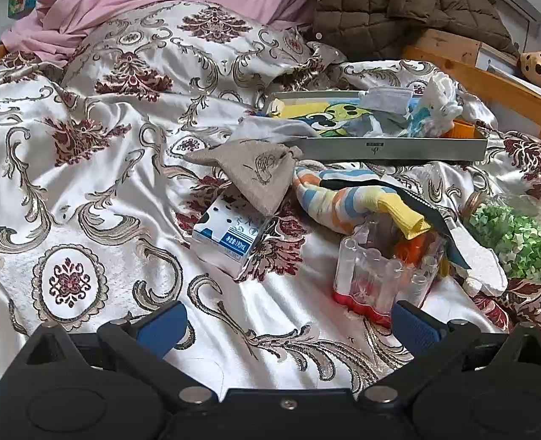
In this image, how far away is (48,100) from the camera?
1.364 feet

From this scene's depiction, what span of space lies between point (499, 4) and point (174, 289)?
215.6 cm

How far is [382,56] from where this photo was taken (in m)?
0.770

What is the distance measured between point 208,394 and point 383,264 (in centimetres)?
19.4

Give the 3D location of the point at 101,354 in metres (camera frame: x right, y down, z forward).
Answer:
(-0.054, 0.042, 0.083)

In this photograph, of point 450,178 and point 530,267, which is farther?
point 450,178

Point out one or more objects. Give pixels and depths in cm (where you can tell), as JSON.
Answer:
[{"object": "clear plastic tube rack", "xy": [383, 274]}, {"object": "striped sock", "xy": [341, 200], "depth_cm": 28.6}, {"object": "milk carton", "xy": [231, 234], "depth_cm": 27.9}, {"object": "grey-brown cloth pouch", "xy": [257, 174], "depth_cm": 29.4}, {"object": "grey tray", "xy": [391, 148], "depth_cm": 41.2}, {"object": "white fluffy sock", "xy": [478, 258], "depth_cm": 27.8}]

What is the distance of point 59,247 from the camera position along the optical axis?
0.744 feet

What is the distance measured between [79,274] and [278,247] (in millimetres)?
183

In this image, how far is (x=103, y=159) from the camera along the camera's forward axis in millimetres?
363

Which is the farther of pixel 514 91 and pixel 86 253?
pixel 514 91

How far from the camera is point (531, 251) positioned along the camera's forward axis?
0.858 ft

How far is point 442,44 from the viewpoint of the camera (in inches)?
25.18

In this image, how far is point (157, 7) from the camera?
67.2 centimetres

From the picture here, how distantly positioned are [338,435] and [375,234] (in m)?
0.220

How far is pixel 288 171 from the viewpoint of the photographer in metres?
0.327

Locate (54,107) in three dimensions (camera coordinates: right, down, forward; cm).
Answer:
(-35.8, -18.5, 40.8)
